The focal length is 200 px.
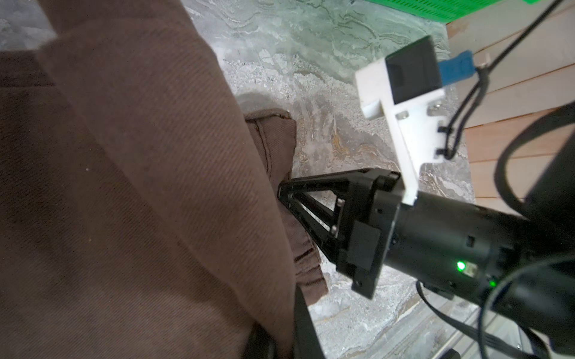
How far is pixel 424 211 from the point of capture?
0.413 feet

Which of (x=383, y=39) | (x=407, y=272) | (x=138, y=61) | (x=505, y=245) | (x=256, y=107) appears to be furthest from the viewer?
(x=383, y=39)

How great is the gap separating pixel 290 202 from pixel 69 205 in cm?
14.3

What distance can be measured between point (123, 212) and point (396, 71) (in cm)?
18.3

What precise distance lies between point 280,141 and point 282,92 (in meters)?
0.07

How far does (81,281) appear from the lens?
11.1 centimetres

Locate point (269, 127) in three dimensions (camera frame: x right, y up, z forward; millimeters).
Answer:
(-10, 44, 165)

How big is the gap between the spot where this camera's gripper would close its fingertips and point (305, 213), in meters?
0.09

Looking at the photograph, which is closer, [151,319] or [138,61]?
[138,61]

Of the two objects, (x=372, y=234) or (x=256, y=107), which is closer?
(x=372, y=234)

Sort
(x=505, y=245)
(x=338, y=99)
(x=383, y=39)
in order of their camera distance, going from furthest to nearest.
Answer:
(x=383, y=39) > (x=338, y=99) > (x=505, y=245)

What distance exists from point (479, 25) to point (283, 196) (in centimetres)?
45.5

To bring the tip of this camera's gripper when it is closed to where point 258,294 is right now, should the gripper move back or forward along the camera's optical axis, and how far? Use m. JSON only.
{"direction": "back", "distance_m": 0.022}

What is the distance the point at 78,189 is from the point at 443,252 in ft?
0.69

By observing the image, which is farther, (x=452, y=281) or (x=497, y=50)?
(x=497, y=50)

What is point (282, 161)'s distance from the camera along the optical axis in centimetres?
18.3

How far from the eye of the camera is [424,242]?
123 millimetres

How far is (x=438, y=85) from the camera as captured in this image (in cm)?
11.6

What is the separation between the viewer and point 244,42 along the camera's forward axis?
0.647 ft

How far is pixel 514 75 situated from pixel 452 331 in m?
0.40

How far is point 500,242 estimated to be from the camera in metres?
0.11

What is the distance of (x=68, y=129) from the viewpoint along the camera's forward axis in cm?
10.9

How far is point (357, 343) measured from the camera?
253 mm

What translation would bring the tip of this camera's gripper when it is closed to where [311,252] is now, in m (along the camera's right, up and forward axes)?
(0.030, -0.011, 0.104)

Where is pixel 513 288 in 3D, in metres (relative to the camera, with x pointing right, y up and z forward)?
(0.121, -0.050, 0.105)

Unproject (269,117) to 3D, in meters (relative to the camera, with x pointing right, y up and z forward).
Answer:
(-0.011, 0.055, 0.174)

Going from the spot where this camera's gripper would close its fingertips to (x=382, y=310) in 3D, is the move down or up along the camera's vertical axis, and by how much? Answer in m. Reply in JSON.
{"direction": "down", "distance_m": 0.107}
